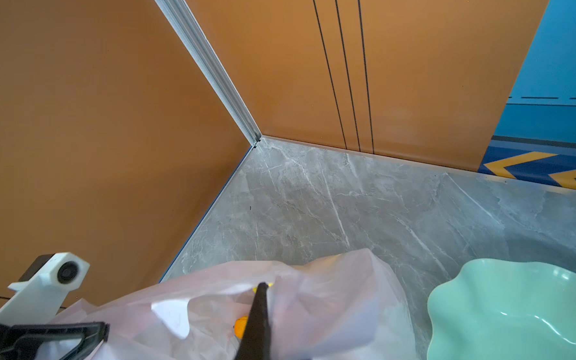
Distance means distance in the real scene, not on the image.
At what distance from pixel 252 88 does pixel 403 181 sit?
1.472 ft

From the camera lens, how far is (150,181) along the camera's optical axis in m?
0.545

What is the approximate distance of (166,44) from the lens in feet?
1.639

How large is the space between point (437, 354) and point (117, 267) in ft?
2.153

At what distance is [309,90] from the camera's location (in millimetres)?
516

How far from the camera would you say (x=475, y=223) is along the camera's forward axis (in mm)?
404

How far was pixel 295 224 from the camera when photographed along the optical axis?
525 millimetres

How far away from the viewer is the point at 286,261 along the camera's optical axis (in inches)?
19.07

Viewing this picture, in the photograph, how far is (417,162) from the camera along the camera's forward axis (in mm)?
524

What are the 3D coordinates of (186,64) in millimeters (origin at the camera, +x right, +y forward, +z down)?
(-271, 548, -286)

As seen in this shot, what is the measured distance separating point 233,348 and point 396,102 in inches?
17.87

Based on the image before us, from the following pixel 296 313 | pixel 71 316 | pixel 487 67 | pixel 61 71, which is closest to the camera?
pixel 296 313

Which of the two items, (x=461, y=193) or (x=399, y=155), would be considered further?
(x=399, y=155)

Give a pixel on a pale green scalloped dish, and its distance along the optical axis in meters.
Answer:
[509, 310], 0.325 meters

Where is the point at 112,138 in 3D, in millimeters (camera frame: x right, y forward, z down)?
(-392, 458, -86)

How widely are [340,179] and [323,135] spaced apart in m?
0.143

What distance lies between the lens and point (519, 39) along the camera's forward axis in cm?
28.5
